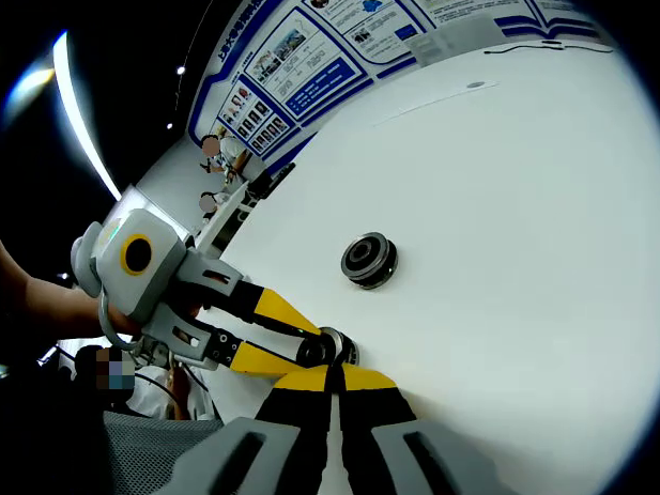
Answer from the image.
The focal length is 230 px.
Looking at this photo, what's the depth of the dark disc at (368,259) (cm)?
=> 15.8 centimetres
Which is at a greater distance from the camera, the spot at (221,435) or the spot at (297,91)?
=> the spot at (297,91)
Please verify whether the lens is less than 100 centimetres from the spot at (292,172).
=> yes
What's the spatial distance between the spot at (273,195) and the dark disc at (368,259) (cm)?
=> 53.5 centimetres
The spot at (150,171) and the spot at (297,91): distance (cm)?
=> 342.8 centimetres
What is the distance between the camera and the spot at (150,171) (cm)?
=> 328.4 centimetres
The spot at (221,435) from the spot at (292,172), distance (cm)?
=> 67.9 centimetres
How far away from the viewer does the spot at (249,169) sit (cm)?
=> 233.3 centimetres
